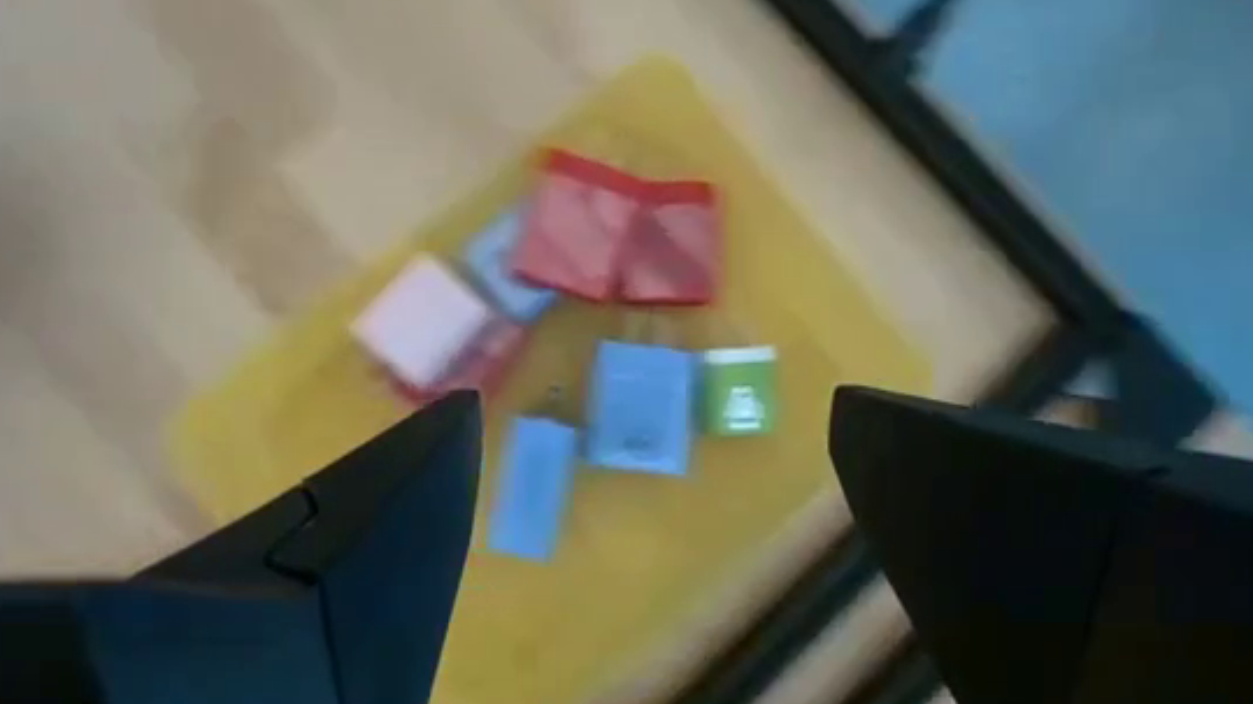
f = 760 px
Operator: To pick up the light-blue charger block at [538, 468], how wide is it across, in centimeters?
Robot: 3 cm
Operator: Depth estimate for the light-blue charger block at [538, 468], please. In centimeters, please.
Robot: 32 cm
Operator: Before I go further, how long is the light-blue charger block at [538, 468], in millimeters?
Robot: 57 mm
